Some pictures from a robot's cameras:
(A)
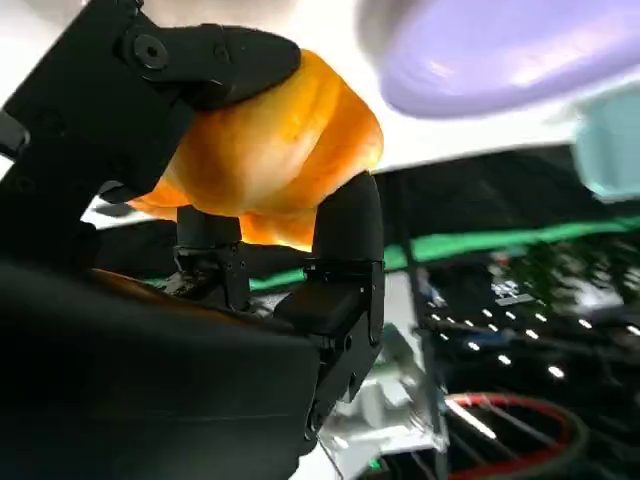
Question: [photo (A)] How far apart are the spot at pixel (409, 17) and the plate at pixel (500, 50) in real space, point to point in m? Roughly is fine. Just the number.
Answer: 0.1

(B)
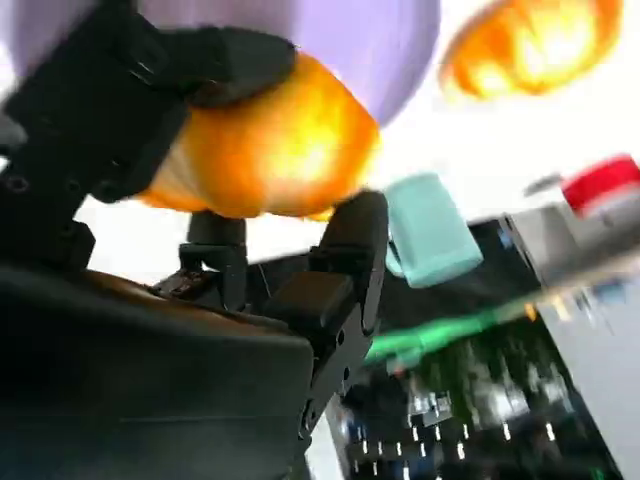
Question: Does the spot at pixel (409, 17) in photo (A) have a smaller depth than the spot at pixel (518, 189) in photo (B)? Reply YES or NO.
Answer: YES

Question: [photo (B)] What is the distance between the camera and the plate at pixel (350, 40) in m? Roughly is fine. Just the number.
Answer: 0.2

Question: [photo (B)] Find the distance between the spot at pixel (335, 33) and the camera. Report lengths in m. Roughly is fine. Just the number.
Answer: 0.2

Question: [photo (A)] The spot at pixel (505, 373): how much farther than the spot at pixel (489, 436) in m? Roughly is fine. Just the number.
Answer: 0.6

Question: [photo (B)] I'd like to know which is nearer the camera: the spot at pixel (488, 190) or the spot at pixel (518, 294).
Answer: spot at pixel (488, 190)

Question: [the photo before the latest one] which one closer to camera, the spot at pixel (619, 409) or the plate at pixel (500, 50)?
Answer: plate at pixel (500, 50)

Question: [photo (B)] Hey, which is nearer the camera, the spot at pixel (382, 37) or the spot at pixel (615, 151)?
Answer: spot at pixel (382, 37)

